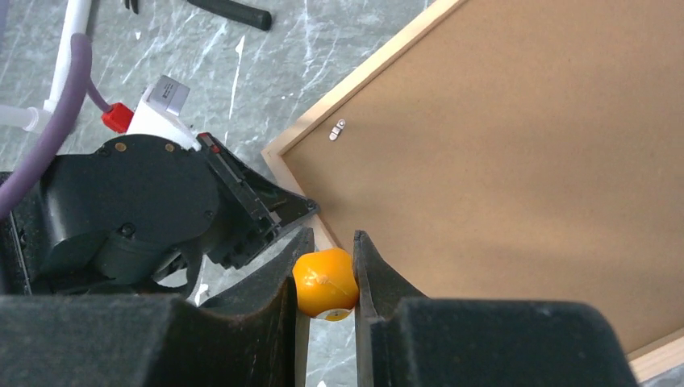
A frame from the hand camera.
Quick one: depth of the spot at pixel x=344, y=264? Reply in plain English. -> About 9.6 centimetres from the camera.
What depth would a depth sensor at the camera report for the spot at pixel x=142, y=18? Reply in plain English. -> Estimated at 47.4 centimetres.
Work out how far the spot at pixel x=142, y=18 is from the spot at pixel x=344, y=264. Reply in plain English. -> approx 53.7 centimetres
What is the Euclidean distance between the spot at pixel x=286, y=116 and the spot at pixel x=30, y=18? Reply in plain English. -> 52.5 centimetres or so.
Estimate the camera's range to the spot at pixel x=426, y=57. Reply in plain English. -> 32.6 centimetres, roughly.
Which of the spot at pixel x=286, y=116 or the spot at pixel x=452, y=64 is the shorter distance from the camera? Reply in plain English. -> It's the spot at pixel x=452, y=64.
